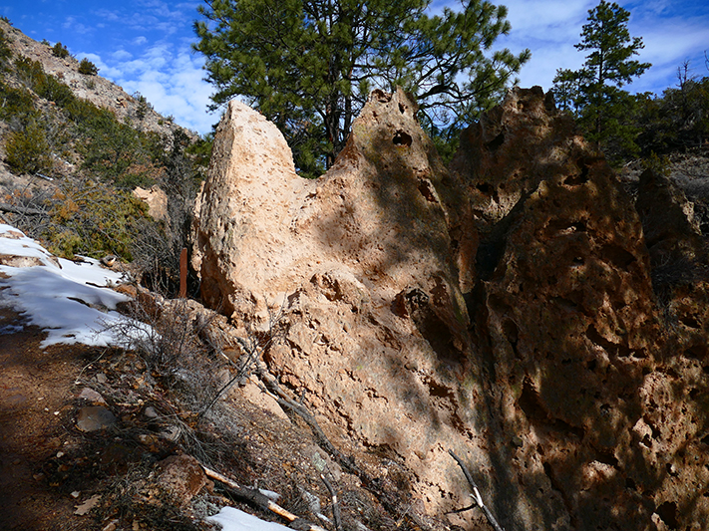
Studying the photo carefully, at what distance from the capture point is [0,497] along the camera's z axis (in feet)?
6.00

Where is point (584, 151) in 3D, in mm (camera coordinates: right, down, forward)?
(2533, -1251, 4809)

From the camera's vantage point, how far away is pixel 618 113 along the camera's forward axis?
1662 cm

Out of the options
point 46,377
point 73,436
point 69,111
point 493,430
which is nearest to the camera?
point 73,436

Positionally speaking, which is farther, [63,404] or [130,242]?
[130,242]

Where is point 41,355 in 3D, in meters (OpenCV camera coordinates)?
(-2.28, 0.65, 3.12)

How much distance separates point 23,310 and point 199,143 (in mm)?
7925

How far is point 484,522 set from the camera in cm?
335

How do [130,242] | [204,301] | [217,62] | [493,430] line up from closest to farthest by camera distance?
[493,430] < [204,301] < [130,242] < [217,62]

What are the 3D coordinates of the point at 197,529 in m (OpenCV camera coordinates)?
(-0.68, 1.14, 1.86)

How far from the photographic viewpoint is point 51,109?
2208 cm

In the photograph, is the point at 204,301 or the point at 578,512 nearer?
the point at 578,512

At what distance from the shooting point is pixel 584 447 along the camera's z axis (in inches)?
158

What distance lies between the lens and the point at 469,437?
358 centimetres

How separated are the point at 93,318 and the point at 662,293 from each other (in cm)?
601

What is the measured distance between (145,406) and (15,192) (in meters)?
8.32

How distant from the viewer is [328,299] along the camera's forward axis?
3.77 metres

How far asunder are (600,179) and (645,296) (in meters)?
1.27

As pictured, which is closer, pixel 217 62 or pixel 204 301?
pixel 204 301

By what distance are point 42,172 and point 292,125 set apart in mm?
9398

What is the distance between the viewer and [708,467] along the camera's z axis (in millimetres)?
4541

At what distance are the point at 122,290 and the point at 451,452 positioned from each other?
4.47 metres

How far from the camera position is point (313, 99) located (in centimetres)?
1023
